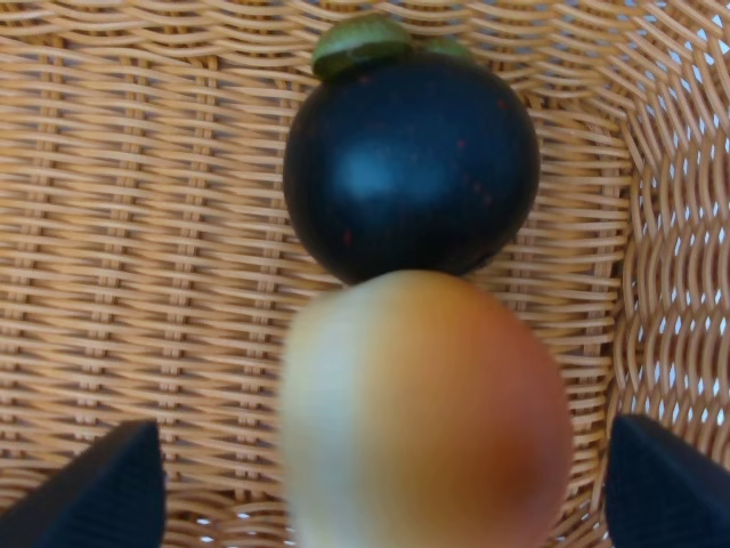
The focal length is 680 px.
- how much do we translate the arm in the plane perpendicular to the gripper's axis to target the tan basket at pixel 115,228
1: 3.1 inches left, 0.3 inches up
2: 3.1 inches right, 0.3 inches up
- 1
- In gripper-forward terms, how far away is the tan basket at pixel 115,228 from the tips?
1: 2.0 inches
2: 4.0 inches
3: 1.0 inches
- 2
